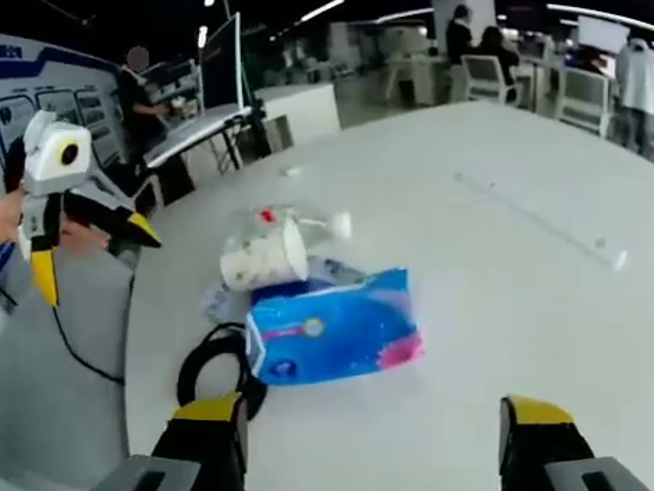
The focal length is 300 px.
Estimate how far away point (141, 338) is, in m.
0.295
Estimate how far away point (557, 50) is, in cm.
206.2
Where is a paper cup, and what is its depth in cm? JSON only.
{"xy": [272, 258], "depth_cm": 27.3}
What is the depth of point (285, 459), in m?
0.187
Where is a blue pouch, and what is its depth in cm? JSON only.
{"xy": [355, 330], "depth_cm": 22.4}
